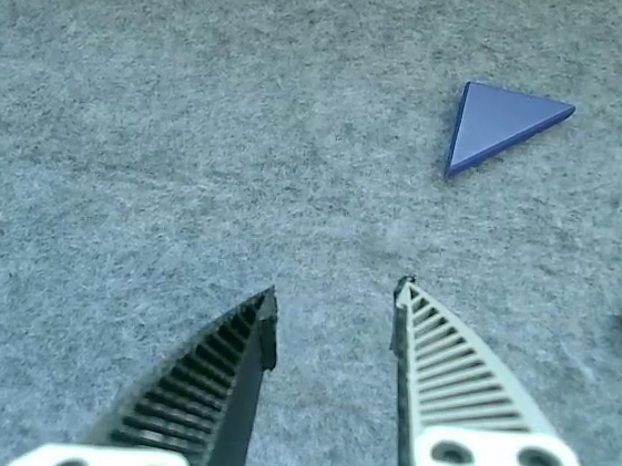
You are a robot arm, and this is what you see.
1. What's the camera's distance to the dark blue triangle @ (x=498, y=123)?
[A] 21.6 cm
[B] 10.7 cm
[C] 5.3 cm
[A]
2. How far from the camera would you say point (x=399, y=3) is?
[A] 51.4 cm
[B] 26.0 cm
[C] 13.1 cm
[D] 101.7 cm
[B]
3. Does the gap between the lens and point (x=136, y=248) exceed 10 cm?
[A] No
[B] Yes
[B]
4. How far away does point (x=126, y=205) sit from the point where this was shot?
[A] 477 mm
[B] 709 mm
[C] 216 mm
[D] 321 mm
[C]
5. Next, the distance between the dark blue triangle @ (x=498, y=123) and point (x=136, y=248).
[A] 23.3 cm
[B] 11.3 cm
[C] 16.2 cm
[C]
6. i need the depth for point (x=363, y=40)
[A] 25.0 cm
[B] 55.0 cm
[A]
